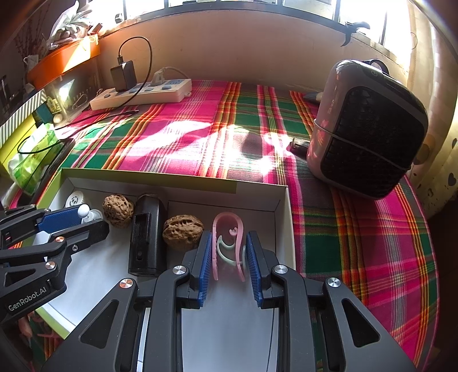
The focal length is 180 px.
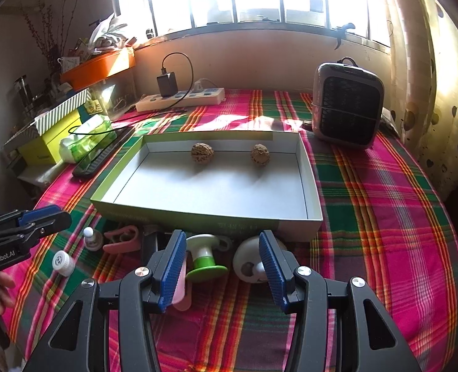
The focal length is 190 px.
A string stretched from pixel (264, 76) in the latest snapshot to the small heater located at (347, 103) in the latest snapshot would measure 35.7 centimeters.
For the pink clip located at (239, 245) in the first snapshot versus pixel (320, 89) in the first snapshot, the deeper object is pixel (320, 89) in the first snapshot.
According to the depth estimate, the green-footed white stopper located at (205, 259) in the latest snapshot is 14.0 centimeters from the camera.
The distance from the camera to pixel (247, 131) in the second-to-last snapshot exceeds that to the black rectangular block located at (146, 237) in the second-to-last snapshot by 11.2 centimeters.
